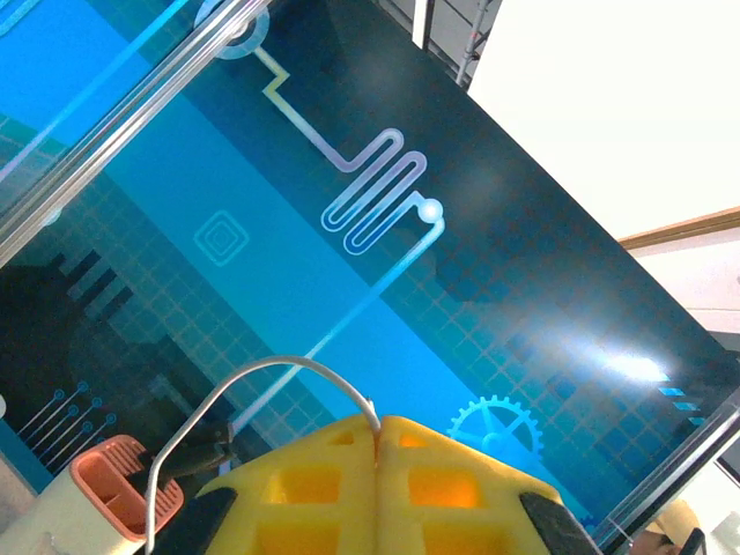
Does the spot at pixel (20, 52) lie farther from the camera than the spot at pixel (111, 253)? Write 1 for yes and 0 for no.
0
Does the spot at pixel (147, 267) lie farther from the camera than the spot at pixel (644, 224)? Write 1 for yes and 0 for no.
0
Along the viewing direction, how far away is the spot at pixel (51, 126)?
677 millimeters
